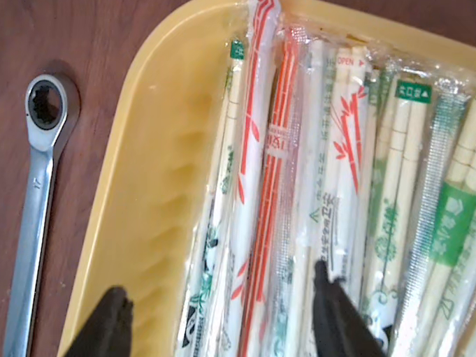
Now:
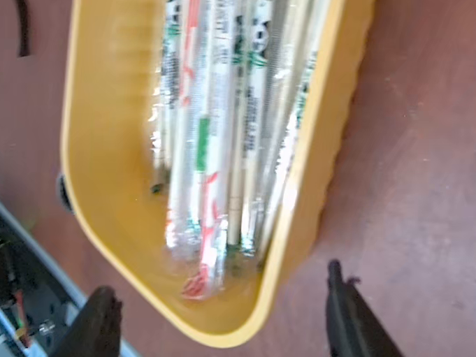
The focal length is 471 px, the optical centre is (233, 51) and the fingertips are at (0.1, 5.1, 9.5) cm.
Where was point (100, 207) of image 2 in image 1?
out of view
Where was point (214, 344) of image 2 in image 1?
out of view
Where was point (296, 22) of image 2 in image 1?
[424, 322]
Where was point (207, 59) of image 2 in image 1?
[285, 356]
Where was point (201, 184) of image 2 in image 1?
out of view
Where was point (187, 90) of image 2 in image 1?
out of view
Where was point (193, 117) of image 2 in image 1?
out of view
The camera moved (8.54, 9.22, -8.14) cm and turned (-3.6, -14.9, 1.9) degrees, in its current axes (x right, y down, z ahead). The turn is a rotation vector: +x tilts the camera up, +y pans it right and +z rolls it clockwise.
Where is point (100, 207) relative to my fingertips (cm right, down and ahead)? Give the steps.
Match in image 1: out of view, so can't triangulate
Estimated depth ≈ 29.5 cm
Right of the camera ≈ -8.3 cm
Down from the camera ≈ 9.2 cm
From the fingertips = (right, down, depth) - fingertips = (-8.3, 9.2, 29.5) - (0.1, 5.1, 9.5) = (-8.4, 4.1, 20.0) cm
Would the fingertips close on that exact spot? no
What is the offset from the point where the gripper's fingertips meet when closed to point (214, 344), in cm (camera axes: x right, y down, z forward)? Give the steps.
Match in image 1: out of view, so can't triangulate
Estimated depth ≈ 21.9 cm
Right of the camera ≈ -0.9 cm
Down from the camera ≈ 12.7 cm
From the fingertips = (right, down, depth) - fingertips = (-0.9, 12.7, 21.9) - (0.1, 5.1, 9.5) = (-1.0, 7.6, 12.4) cm
Would the fingertips close on that exact spot? no
